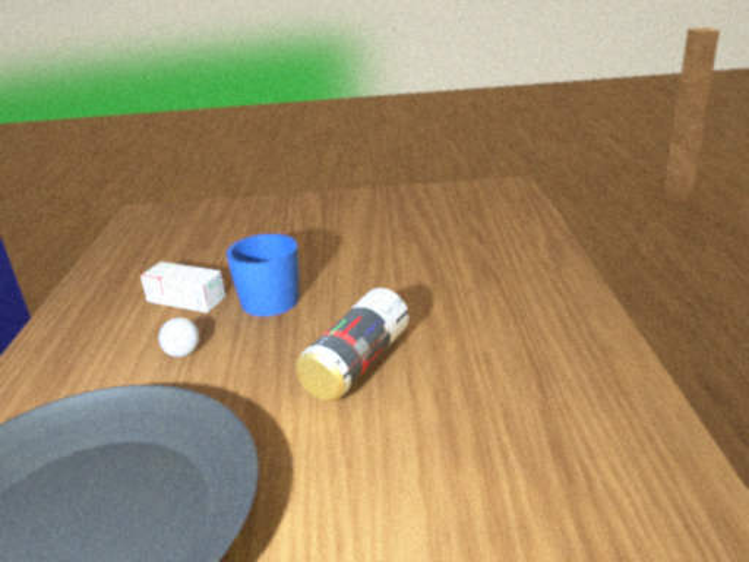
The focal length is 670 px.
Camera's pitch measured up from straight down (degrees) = 61
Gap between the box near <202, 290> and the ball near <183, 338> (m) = 0.062
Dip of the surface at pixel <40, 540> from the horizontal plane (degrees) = 0
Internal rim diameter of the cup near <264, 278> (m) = 0.070
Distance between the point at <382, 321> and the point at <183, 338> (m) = 0.205
